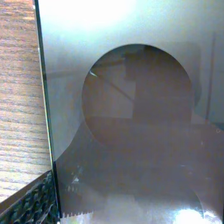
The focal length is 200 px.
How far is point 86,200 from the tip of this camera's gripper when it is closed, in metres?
0.028

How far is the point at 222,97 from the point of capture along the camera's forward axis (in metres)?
0.075

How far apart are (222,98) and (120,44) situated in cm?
4.6

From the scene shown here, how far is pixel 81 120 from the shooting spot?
0.089 metres

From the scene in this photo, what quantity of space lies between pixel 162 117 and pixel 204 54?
1.19 inches

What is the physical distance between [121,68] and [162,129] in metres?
0.030

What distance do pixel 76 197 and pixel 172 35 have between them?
8.2cm

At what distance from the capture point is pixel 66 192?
0.097 metres

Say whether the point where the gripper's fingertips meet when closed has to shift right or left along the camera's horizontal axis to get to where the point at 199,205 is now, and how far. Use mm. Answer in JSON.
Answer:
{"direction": "right", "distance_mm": 23}

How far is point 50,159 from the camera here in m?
0.103

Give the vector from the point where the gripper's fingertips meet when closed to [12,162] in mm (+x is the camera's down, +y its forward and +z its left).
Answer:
(-9, 13, 63)

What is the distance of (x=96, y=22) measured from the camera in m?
0.079

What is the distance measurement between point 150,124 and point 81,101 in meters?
0.030

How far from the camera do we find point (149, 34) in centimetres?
7.7

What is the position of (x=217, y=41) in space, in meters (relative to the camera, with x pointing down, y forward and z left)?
(-0.027, 0.072, -0.041)

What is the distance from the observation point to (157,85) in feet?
0.263

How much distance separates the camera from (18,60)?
0.318 feet

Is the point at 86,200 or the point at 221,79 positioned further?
the point at 86,200

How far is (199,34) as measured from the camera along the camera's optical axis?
2.86 inches

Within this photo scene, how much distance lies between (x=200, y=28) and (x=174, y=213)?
0.080 meters

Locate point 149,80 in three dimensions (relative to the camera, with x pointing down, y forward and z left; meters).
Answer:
(-0.013, 0.081, -0.015)

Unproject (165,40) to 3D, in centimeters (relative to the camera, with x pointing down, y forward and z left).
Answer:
(-2.8, 7.6, -2.1)
